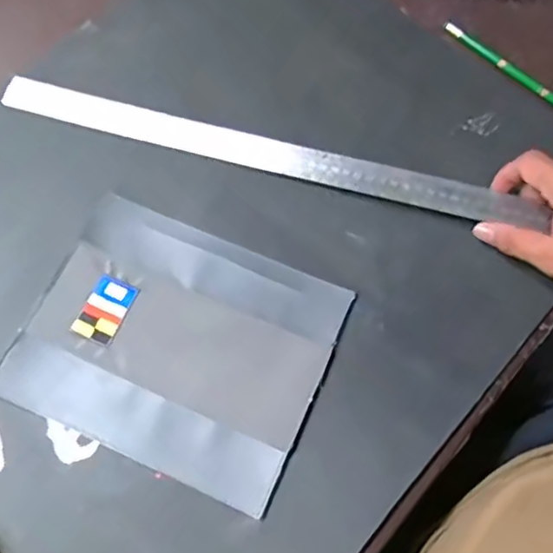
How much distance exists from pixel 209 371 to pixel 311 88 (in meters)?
0.272

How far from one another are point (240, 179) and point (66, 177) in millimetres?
145

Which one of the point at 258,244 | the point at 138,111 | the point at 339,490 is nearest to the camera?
the point at 339,490

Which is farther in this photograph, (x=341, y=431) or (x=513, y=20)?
(x=513, y=20)

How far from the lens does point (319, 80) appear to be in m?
0.558

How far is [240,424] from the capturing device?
1.470 ft

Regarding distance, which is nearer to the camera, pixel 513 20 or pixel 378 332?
pixel 378 332

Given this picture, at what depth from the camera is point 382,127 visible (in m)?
0.556

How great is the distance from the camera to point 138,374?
46.3 cm

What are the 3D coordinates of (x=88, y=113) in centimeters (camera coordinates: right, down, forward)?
(-16.5, -14.3, 54.6)

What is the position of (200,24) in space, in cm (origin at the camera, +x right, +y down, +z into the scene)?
(-7.2, -23.9, 58.5)

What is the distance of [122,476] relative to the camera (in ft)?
1.446

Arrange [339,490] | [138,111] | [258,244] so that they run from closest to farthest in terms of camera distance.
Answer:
[339,490] → [258,244] → [138,111]

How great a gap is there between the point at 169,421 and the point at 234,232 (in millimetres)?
153

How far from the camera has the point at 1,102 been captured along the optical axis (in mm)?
551

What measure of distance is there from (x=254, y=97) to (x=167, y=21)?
118 mm

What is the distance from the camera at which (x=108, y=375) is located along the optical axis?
1.524 ft

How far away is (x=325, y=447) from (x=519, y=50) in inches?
15.47

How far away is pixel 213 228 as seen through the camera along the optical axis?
50.2 cm

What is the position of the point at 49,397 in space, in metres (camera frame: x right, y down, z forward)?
(-0.165, 0.087, 0.459)

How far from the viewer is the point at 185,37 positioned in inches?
22.84

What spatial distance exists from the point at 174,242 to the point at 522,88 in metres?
0.331

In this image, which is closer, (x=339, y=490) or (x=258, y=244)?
(x=339, y=490)
